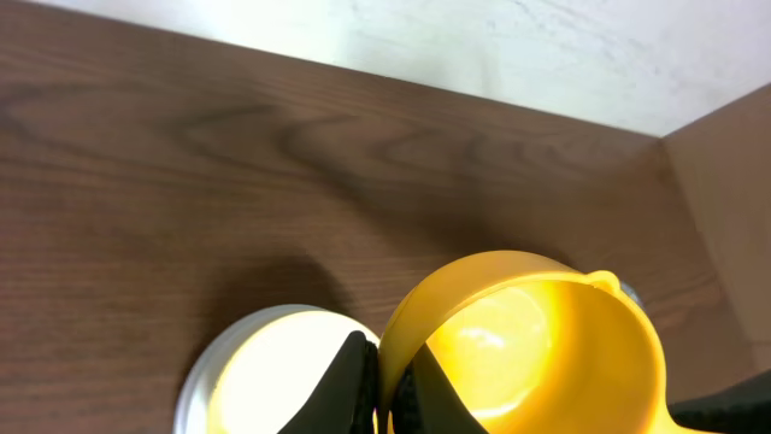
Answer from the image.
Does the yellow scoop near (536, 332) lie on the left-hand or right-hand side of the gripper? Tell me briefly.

Relative to the gripper, the yellow scoop near (536, 332) is on the right.

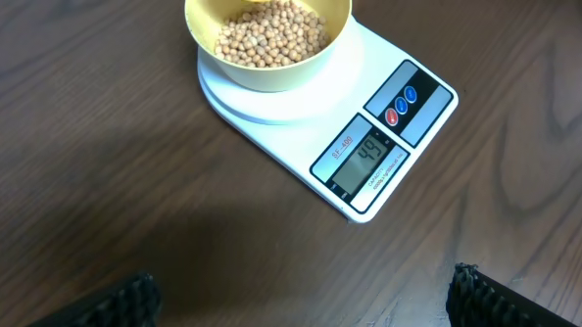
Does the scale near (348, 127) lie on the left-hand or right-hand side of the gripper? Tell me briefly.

Relative to the gripper, the scale near (348, 127) is on the right.

